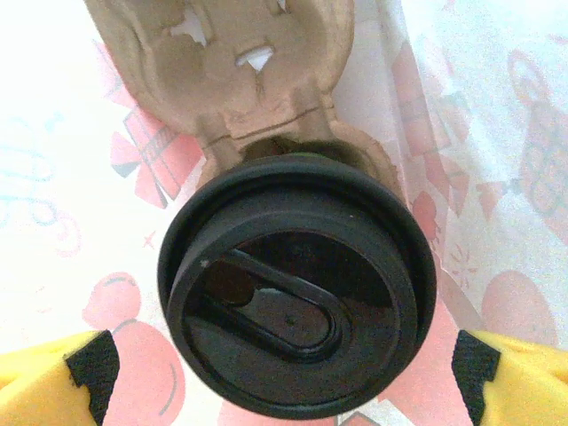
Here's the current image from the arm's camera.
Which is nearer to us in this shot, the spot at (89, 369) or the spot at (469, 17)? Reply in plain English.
the spot at (89, 369)
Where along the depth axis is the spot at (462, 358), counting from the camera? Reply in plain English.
I'd estimate 9.0cm.
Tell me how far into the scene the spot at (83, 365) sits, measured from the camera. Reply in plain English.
About 8.0cm from the camera.
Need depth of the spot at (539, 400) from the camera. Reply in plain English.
Somewhere near 6.4cm.
